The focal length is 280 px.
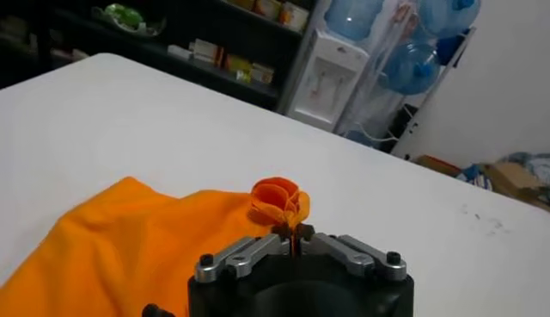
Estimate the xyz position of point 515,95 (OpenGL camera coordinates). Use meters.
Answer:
(1.615, 0.447, -1.898)

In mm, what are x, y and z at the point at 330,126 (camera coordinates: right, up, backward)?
(319, 210, -1707)

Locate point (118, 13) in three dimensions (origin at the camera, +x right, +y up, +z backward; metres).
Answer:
(-0.884, 0.816, -1.548)

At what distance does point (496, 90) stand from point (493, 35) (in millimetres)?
374

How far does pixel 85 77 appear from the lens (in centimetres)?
49.0

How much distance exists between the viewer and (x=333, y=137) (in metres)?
0.660

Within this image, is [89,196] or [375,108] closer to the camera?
[89,196]

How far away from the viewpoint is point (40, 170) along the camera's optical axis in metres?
0.308

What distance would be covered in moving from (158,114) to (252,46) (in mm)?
1498

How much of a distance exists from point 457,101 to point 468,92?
83 mm

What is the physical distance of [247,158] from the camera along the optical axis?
1.536 feet

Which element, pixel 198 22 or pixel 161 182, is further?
pixel 198 22

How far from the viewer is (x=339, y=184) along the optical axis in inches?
19.75

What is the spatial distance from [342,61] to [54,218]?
1.463 m

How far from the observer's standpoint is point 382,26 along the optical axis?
1.704 metres

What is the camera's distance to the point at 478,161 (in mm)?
2177

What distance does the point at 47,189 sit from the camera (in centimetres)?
29.3

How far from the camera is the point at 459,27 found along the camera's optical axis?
136.7 centimetres

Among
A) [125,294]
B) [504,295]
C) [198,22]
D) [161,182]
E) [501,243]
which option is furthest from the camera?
[198,22]

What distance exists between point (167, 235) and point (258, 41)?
5.715 ft

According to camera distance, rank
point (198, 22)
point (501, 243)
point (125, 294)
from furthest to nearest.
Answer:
point (198, 22)
point (501, 243)
point (125, 294)

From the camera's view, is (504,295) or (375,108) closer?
(504,295)

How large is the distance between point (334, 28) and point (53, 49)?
1753mm
